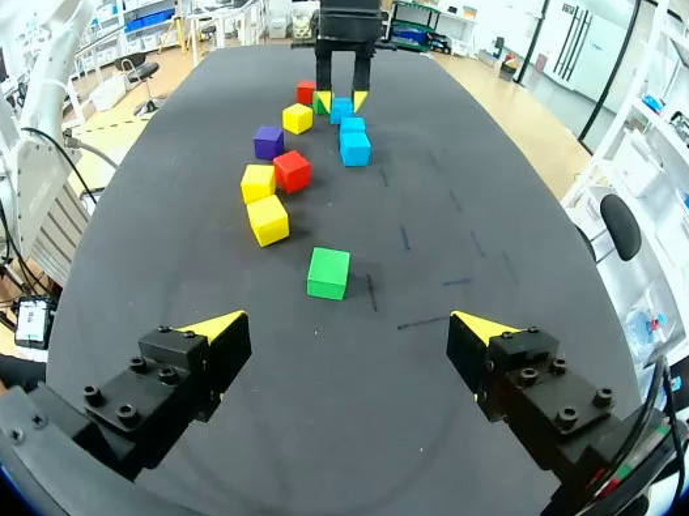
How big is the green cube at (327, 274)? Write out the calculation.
Real span ≈ 3.9 cm
Endpoints: (324, 297), (332, 249)
Span in the image = sqrt((332 - 324)^2 + (297 - 249)^2) = 49 px
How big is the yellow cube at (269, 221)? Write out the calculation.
Real span ≈ 3.9 cm
Endpoints: (261, 200), (277, 240)
Span in the image = sqrt((277 - 261)^2 + (240 - 200)^2) = 43 px
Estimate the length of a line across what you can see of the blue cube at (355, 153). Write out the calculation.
Real span ≈ 4.3 cm
Endpoints: (355, 132), (355, 166)
Span in the image = 166 - 132 = 34 px
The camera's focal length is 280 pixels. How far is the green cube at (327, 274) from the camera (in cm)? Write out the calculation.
Distance = focal length * real span / span in the image = 280 * 3.9 / 49 = 22.3 cm
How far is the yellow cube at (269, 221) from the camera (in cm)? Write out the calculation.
Distance = focal length * real span / span in the image = 280 * 3.9 / 43 = 25.4 cm
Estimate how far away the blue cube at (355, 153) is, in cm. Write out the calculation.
Distance = focal length * real span / span in the image = 280 * 4.3 / 34 = 35.4 cm
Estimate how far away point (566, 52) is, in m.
2.535
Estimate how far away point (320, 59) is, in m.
0.307
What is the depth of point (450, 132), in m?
0.438
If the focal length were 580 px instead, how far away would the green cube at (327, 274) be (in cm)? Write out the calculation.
Distance = focal length * real span / span in the image = 580 * 3.9 / 49 = 46.2 cm
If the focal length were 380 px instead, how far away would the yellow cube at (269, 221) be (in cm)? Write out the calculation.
Distance = focal length * real span / span in the image = 380 * 3.9 / 43 = 34.5 cm
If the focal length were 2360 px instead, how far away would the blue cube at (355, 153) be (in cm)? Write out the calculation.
Distance = focal length * real span / span in the image = 2360 * 4.3 / 34 = 298.5 cm
